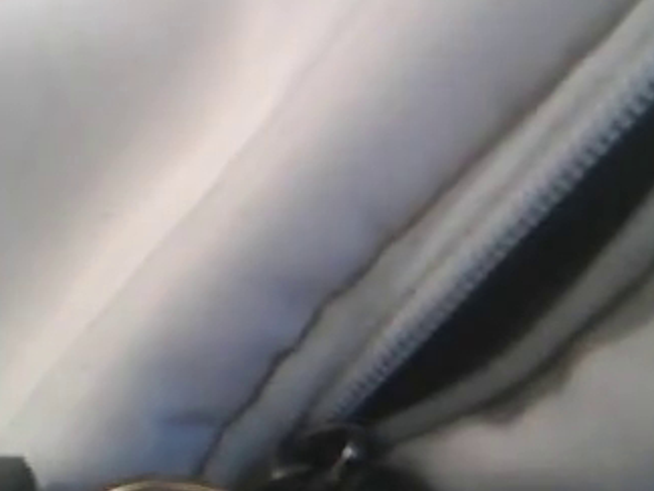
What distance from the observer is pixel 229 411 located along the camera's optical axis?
0.122 meters

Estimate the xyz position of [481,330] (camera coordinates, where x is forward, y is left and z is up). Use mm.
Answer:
(119, -18, -10)

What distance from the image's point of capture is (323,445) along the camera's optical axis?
12.1 cm

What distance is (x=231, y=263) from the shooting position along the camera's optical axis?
4.73 inches

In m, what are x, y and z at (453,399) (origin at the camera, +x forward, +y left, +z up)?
(0.120, -0.015, -0.018)

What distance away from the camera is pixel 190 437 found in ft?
0.397

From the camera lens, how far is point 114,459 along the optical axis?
4.77 inches

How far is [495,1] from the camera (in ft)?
0.380

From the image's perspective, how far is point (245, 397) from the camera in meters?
0.122

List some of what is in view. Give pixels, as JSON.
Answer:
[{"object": "grey zipper", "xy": [562, 217]}]

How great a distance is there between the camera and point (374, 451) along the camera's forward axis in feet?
0.397
